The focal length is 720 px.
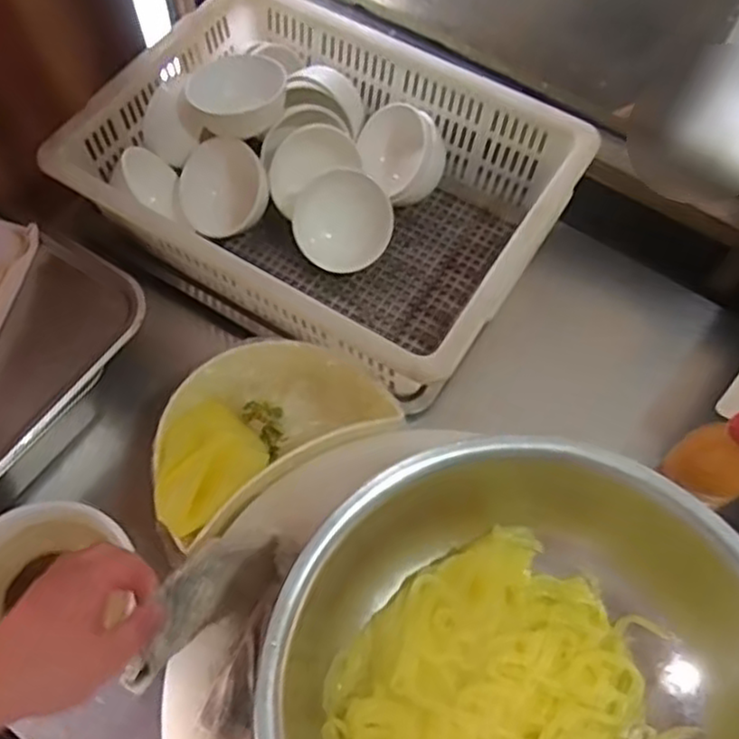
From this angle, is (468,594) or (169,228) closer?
(468,594)

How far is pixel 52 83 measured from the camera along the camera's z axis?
102.7cm

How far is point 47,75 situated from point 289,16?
1.205 ft

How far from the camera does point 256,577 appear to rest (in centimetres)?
59.7

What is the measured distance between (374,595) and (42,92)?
86.8 cm

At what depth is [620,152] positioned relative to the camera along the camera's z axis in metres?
0.86

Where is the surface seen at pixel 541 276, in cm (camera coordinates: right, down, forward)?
(21.4, -11.6, 90.8)

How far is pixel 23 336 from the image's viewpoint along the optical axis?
0.72 meters

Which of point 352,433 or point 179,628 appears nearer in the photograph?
point 179,628

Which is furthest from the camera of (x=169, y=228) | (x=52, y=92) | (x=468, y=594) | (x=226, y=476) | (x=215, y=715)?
(x=52, y=92)

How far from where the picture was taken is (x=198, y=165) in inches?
34.00

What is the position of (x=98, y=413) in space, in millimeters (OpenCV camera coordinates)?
(-295, 48, 767)

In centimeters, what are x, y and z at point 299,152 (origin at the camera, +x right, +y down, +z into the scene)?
(-8.2, -25.3, 84.6)

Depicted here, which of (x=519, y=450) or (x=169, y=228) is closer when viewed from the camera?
(x=519, y=450)

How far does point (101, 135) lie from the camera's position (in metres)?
0.82

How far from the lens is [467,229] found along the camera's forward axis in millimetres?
906

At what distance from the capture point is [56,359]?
27.59 inches

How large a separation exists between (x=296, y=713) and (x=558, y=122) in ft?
2.18

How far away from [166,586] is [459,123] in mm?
631

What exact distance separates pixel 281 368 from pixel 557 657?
1.235 ft

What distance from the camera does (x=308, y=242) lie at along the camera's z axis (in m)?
0.85

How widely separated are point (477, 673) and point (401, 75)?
2.221ft

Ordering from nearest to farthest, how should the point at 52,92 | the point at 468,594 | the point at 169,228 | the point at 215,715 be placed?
the point at 215,715
the point at 468,594
the point at 169,228
the point at 52,92
